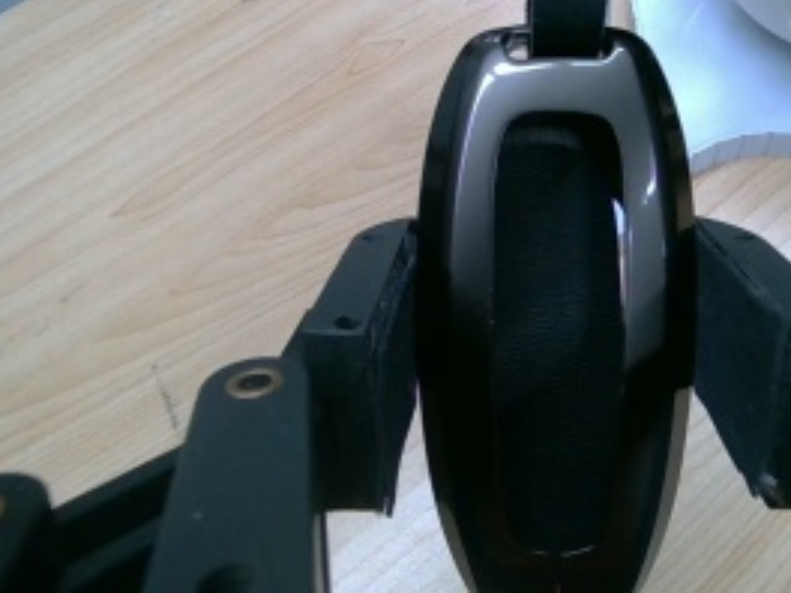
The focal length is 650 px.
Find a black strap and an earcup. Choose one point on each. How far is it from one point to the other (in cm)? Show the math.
Black strap: pixel (567, 1), depth ≈ 9.2 cm
Earcup: pixel (558, 289), depth ≈ 9.4 cm
Difference across the image ≈ 4.1 cm
Depth difference = 9.4 - 9.2 = 0.2 cm
Straight-line distance = √(difference across the image² + depth difference²) = √(4.1² + 0.2²) = 4.1 cm
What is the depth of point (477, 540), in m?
0.10
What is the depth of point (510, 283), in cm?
9.4
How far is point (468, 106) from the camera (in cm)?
9.5
